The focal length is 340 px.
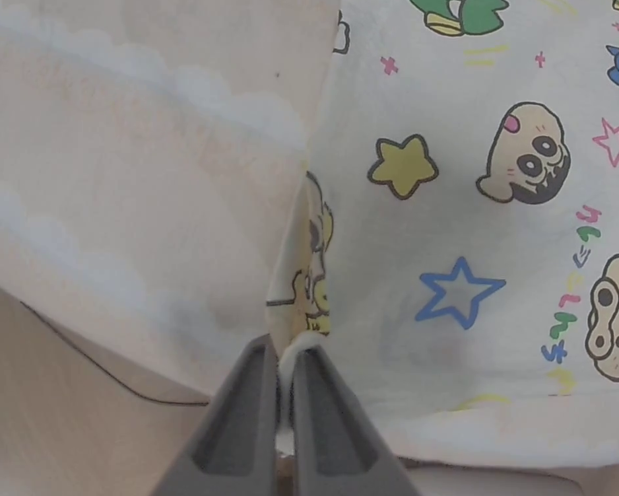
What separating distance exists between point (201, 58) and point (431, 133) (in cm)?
9.0

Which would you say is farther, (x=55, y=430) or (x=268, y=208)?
(x=55, y=430)

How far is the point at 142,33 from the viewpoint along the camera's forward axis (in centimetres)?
11.2

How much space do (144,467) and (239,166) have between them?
0.632m

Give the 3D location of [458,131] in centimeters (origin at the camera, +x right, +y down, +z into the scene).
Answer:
(5.0, -3.6, 10.4)

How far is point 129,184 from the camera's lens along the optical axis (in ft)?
0.361

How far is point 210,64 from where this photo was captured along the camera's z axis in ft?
0.374

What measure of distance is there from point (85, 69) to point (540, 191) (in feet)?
0.592

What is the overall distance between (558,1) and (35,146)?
0.769ft

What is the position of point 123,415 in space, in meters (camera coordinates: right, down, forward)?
(-0.299, 0.294, 0.515)

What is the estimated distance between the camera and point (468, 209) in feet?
0.341

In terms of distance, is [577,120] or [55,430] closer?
[577,120]

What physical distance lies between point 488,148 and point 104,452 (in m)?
0.700

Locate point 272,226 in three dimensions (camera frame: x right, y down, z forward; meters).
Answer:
(-0.012, -0.007, 0.114)

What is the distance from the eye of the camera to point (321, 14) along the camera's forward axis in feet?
0.390

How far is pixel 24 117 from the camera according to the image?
0.348 ft

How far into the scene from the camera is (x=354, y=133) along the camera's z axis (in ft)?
0.330

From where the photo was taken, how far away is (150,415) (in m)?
0.520

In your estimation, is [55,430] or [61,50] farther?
[55,430]

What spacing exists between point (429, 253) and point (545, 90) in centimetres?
7.9

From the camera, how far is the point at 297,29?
0.118 meters
